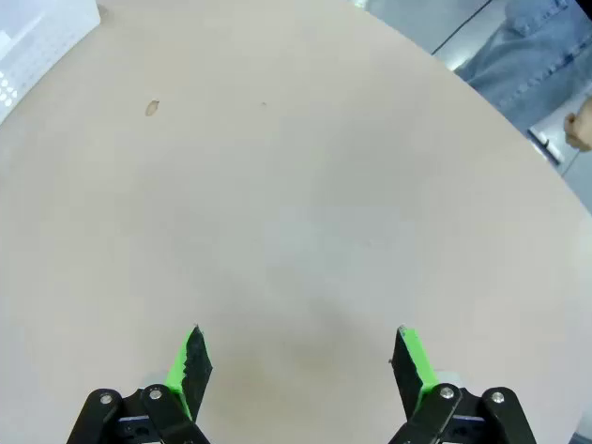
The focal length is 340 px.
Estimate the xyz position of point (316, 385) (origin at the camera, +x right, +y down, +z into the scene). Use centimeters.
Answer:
(1.5, 12.2, 23.4)

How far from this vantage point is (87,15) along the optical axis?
0.25m

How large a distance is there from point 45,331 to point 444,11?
1.98m

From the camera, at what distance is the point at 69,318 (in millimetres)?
218

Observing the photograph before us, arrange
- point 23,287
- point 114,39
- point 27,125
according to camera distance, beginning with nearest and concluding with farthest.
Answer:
point 23,287 → point 27,125 → point 114,39

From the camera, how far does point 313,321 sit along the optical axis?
244 mm

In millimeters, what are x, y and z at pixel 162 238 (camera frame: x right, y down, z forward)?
(-100, 12, 242)

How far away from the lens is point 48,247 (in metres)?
0.23

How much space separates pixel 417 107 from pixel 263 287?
0.716ft

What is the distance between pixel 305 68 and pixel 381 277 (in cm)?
19.7

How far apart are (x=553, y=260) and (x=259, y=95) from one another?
0.34 m

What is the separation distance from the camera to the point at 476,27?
140.6 centimetres

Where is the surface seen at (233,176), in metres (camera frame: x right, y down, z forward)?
(-0.049, -0.035, 0.260)

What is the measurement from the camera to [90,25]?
10.44 inches

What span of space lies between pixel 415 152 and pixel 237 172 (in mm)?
156

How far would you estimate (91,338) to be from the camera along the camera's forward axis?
217 mm

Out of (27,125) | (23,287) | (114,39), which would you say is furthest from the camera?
(114,39)

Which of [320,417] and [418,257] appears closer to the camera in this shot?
[320,417]

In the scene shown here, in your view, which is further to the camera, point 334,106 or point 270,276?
point 334,106

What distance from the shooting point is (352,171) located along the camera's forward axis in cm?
27.5

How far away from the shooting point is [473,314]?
26.3cm

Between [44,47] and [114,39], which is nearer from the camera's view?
[44,47]

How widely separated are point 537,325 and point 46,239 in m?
0.46
